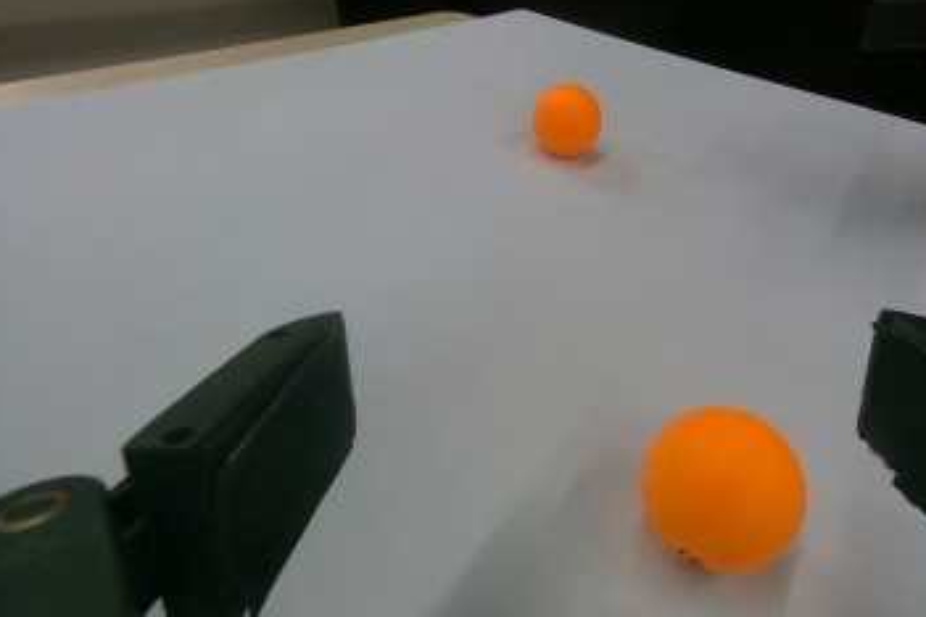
the orange ball at column 721, row 468 width across (cm) = 3.9
